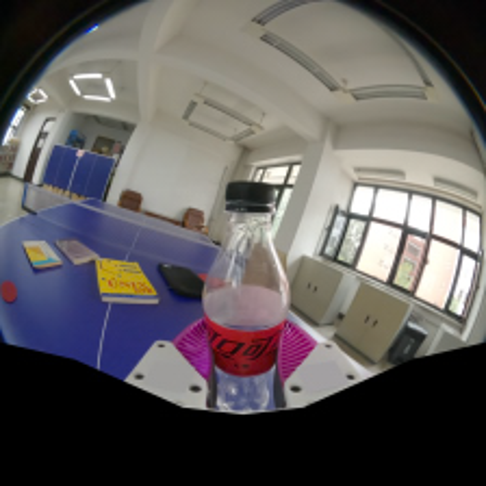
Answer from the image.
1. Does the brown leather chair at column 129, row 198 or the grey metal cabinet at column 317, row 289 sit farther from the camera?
brown leather chair
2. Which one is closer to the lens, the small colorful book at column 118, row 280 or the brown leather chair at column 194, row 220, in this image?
small colorful book
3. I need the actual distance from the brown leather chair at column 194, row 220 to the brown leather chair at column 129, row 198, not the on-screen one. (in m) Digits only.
2.166
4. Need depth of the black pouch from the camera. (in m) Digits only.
0.726
